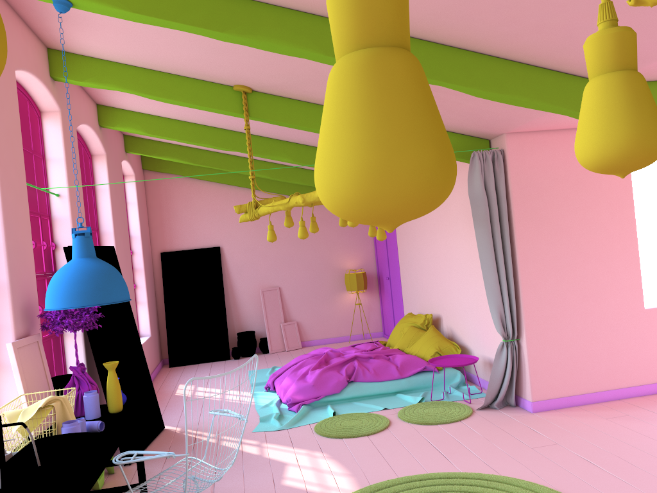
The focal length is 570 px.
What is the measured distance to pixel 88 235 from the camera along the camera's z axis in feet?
12.1

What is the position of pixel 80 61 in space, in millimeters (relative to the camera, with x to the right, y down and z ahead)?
(-2430, -1872, 5575)

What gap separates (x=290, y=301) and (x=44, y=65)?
7046mm

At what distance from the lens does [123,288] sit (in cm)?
368

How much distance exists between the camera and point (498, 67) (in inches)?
162

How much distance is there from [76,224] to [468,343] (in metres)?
4.94

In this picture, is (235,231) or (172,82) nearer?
(172,82)

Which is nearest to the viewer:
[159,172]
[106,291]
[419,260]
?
[106,291]

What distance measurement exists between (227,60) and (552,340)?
4.29 m

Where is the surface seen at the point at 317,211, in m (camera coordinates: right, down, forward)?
(-0.22, -0.85, 11.70)

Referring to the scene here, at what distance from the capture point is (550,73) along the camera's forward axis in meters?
4.19

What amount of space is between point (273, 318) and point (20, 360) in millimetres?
7451

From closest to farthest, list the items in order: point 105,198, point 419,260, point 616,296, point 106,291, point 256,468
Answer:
1. point 106,291
2. point 256,468
3. point 616,296
4. point 105,198
5. point 419,260

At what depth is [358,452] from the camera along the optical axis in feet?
17.4

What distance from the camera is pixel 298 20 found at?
3.89m

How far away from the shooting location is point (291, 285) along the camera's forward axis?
1159cm

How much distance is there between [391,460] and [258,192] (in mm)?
7437

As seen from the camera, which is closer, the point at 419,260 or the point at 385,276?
the point at 419,260

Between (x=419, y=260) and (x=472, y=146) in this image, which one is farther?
(x=419, y=260)

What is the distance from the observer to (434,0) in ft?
11.4

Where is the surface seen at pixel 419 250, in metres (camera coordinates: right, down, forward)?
(1.45, -0.04, 9.03)

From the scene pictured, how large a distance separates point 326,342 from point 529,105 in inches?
320

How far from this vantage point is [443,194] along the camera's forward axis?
39 centimetres
